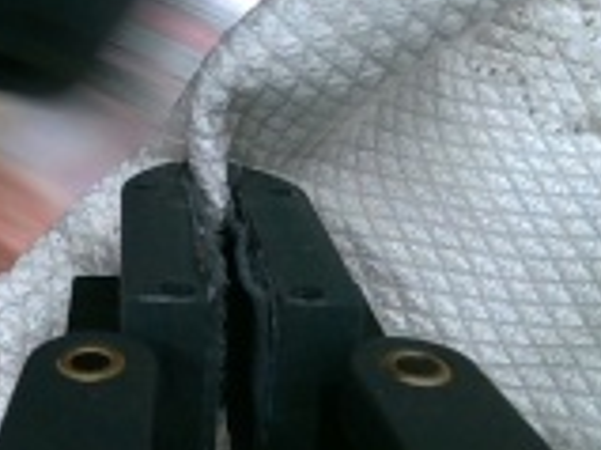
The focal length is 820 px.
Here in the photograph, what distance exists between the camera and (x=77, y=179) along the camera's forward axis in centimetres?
12.4

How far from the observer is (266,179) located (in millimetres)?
97

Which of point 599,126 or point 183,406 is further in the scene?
point 599,126

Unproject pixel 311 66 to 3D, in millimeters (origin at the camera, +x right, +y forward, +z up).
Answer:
(1, 103, 20)

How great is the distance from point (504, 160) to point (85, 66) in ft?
0.184

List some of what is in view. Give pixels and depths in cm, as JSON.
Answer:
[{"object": "cloth", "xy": [553, 255], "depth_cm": 10.9}]

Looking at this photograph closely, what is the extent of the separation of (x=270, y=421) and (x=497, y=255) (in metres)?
0.045

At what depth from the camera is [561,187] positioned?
112mm

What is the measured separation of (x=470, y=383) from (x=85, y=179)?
74 mm

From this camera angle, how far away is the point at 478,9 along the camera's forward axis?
4.34 inches

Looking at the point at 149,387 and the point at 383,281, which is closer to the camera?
the point at 149,387

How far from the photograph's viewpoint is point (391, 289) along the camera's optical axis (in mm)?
106

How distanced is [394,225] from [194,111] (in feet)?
0.097

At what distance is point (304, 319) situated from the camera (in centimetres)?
7.3

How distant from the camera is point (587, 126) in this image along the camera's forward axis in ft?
0.374

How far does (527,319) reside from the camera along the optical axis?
4.19 inches

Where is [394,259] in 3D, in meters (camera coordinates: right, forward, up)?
(0.011, 0.108, -0.004)
